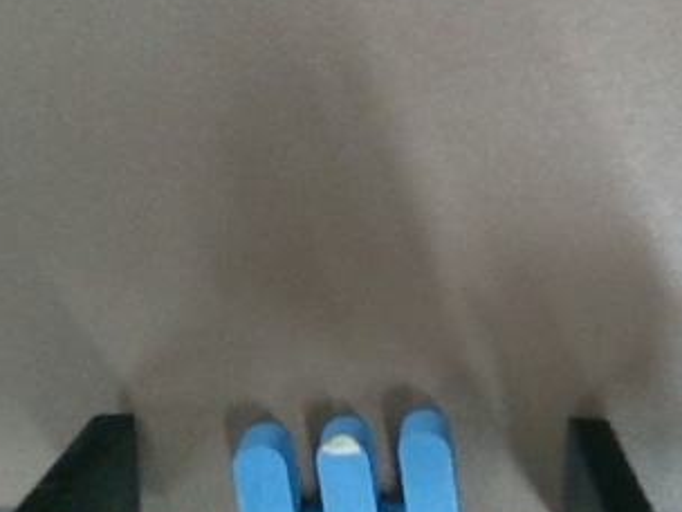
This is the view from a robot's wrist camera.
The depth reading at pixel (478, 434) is 5.9 inches.
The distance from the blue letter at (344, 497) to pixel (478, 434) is 1.0 inches.
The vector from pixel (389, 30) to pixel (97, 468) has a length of 3.3 inches.
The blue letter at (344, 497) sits 5.9 inches from the camera.
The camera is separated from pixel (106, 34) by 5.5 inches.
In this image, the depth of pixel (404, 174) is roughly 5.5 inches.
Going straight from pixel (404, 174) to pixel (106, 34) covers 2.1 inches.
